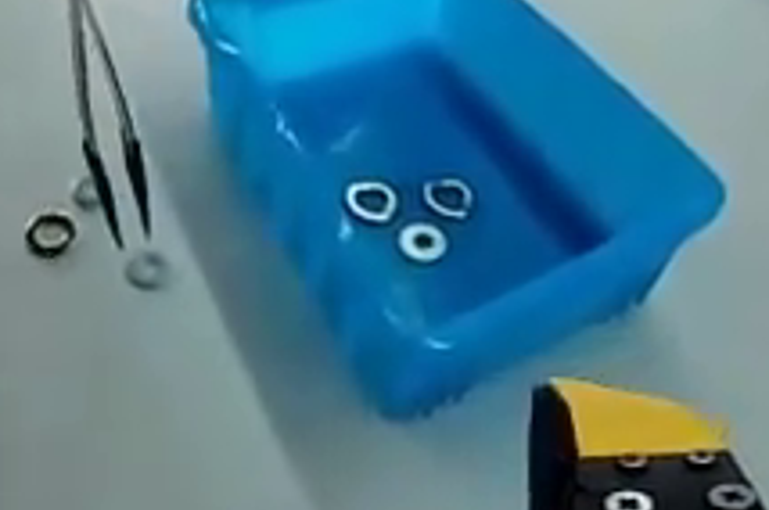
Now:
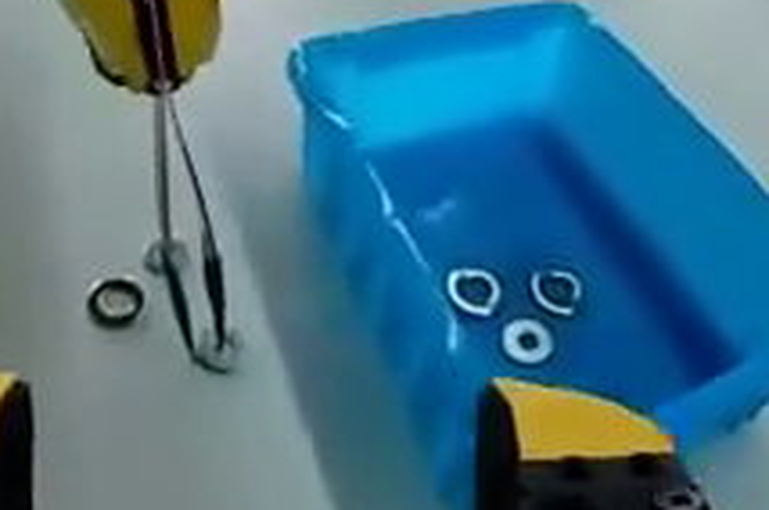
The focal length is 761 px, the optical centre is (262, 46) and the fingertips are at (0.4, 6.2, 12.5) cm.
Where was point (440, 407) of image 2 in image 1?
[344, 299]
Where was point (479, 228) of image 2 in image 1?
[376, 147]
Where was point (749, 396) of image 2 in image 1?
[632, 279]
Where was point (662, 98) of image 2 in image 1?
[534, 20]
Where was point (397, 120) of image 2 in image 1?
[294, 57]
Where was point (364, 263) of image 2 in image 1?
[269, 181]
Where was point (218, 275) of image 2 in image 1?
[139, 203]
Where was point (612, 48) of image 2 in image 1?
out of view
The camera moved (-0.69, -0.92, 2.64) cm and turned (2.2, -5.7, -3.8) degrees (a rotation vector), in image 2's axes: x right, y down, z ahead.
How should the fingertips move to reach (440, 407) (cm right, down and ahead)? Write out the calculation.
In image 1: (344, 299)
Lens distortion: too large to triangulate
Estimated depth ≈ 17.2 cm
Right of the camera ≈ 4.5 cm
Down from the camera ≈ 9.1 cm
From the fingertips = (right, down, depth) - fingertips = (4.5, 9.1, 17.2) - (0.4, 6.2, 12.5) = (4.1, 2.9, 4.7) cm
If I closed now, would that point be between the fingertips? no
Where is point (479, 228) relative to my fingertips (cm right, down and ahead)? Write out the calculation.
In image 1: (376, 147)
Lens distortion: too large to triangulate
Estimated depth ≈ 25.1 cm
Right of the camera ≈ 7.5 cm
Down from the camera ≈ 6.3 cm
From the fingertips = (right, down, depth) - fingertips = (7.5, 6.3, 25.1) - (0.4, 6.2, 12.5) = (7.1, 0.1, 12.6) cm
If I closed now, would that point be between the fingertips? no
